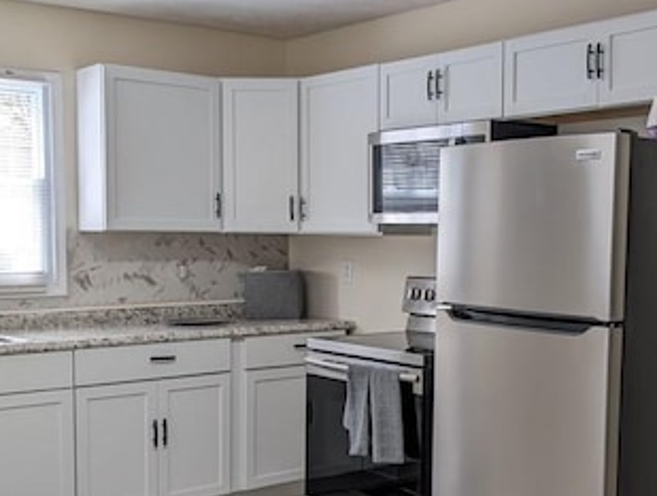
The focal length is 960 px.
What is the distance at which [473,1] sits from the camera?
4.33 m

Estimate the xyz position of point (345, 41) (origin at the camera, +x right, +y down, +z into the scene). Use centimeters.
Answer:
(9, -107, 510)

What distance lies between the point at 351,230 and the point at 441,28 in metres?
1.03

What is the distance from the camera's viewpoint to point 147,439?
432 centimetres

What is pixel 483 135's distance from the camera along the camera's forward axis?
3.72 meters

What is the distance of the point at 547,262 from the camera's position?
9.55ft

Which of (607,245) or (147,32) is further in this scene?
(147,32)

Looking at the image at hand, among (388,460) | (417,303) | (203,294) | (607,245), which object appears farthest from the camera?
(203,294)

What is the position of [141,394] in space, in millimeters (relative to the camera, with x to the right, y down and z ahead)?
(-825, 653, 4304)

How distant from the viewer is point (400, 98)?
4.30 m

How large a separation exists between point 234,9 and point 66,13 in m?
0.79

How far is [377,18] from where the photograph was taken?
191 inches

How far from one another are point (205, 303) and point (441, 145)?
1.78 m

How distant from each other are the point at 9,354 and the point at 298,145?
174 centimetres

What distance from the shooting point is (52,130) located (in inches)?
185

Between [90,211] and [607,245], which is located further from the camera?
[90,211]

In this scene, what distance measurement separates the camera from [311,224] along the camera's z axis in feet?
15.8

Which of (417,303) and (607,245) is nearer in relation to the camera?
(607,245)

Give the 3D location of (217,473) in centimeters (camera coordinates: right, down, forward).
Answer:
(-52, 106, 453)

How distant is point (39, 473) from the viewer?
13.2ft

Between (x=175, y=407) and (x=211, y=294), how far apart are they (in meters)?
0.94

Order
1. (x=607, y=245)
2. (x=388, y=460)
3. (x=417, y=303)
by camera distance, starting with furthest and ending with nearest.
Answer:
(x=417, y=303) > (x=388, y=460) > (x=607, y=245)

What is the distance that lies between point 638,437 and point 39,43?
10.8 ft
